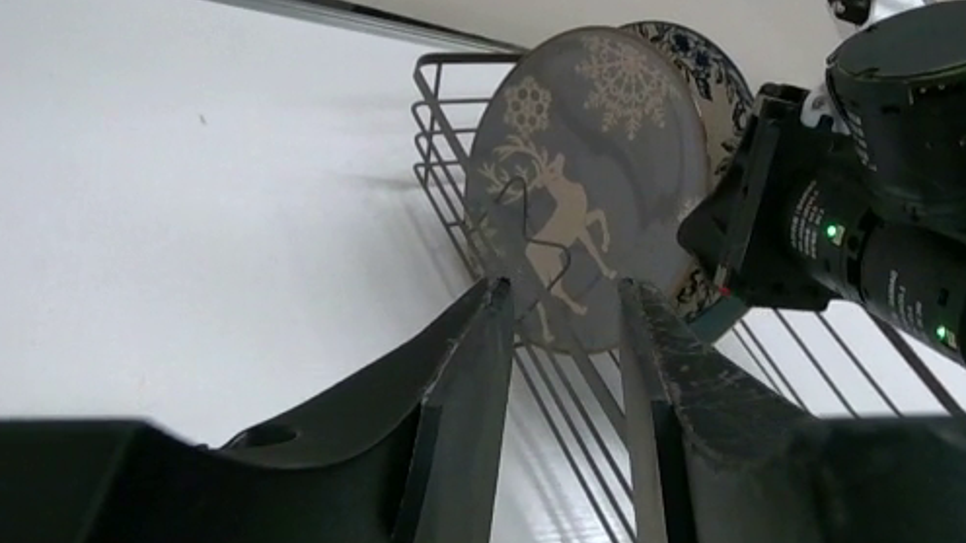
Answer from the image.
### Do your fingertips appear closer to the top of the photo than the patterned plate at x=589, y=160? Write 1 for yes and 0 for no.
0

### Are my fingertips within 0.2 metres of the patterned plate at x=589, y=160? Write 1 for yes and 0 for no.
0

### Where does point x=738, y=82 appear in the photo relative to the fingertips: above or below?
above

